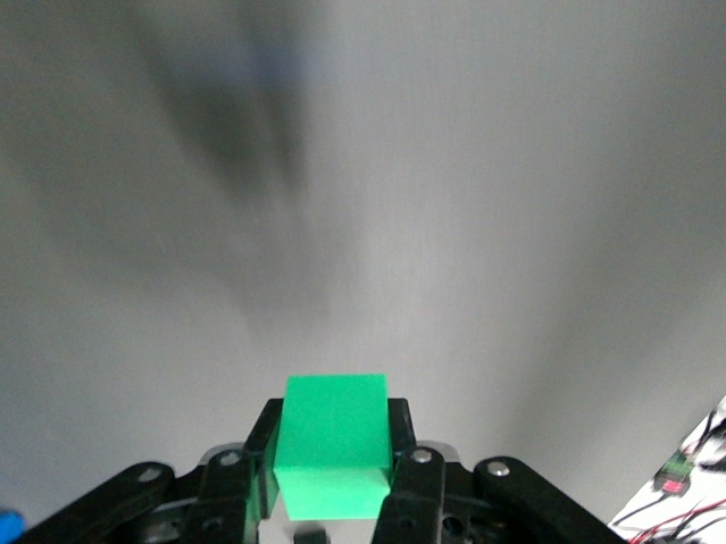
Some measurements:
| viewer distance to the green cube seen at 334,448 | 0.13 meters |
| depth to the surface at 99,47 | 0.15 meters |
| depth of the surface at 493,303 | 0.26 meters |
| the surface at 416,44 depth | 0.17 meters |
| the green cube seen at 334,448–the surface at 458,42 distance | 0.15 meters |
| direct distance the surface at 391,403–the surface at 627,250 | 0.18 meters |
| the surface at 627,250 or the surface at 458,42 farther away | the surface at 627,250 |
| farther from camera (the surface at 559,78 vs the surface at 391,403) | the surface at 559,78 |
